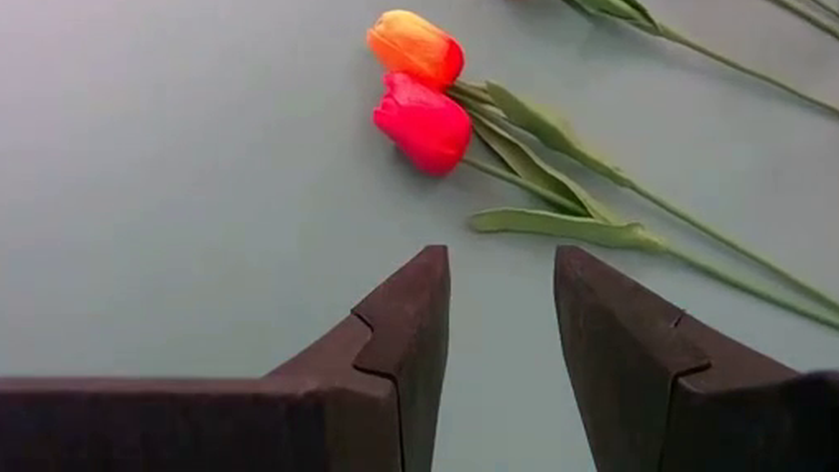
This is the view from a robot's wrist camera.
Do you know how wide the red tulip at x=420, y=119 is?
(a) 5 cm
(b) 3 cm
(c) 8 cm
b
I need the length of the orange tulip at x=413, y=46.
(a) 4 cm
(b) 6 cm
a
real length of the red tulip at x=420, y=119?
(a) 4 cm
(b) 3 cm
a
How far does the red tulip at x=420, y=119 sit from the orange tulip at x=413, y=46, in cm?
4 cm
